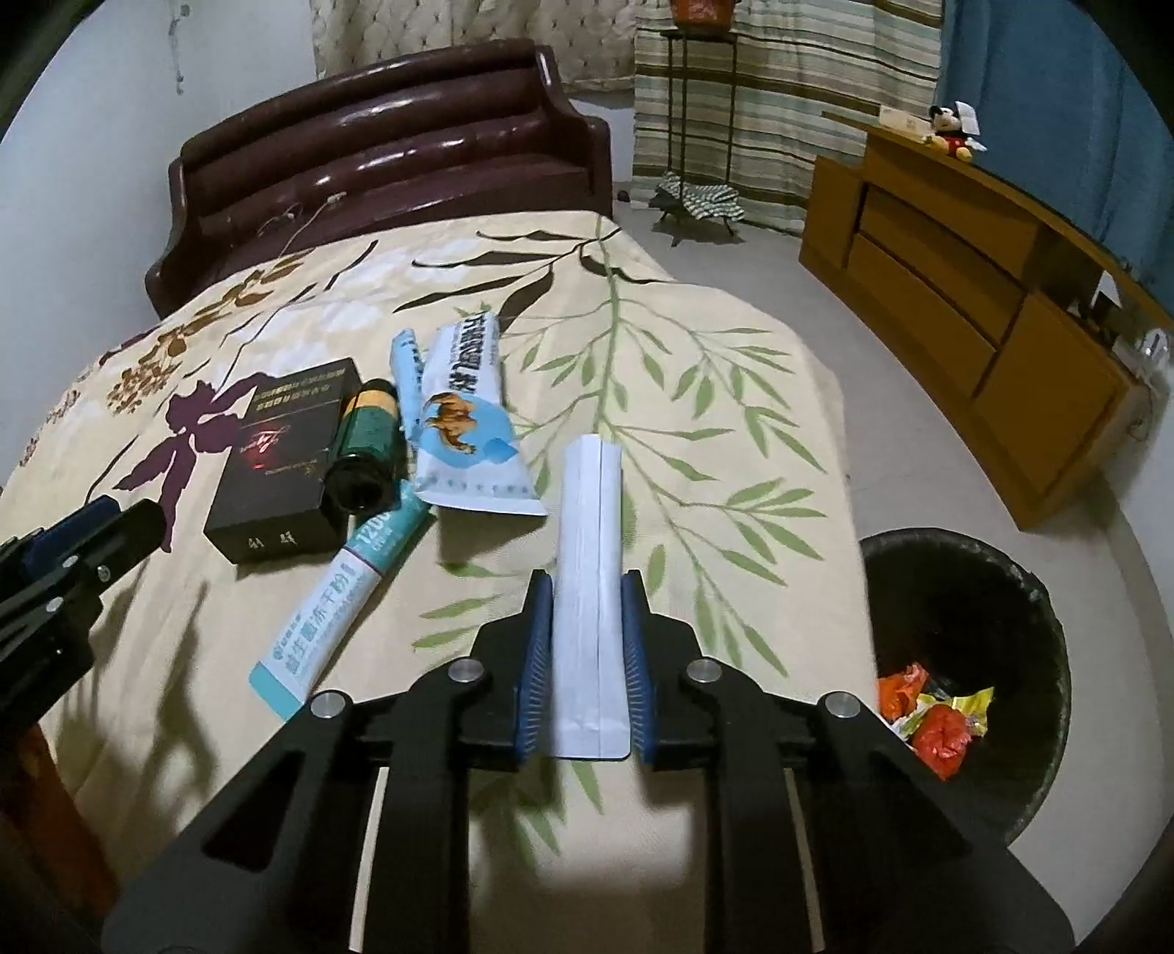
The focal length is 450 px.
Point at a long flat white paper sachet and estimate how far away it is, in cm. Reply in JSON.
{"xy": [589, 588], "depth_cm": 11.5}
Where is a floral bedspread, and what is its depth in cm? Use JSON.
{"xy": [698, 412], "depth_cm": 17.4}
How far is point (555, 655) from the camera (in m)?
0.105
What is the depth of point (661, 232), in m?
1.797
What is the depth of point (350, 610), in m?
0.121
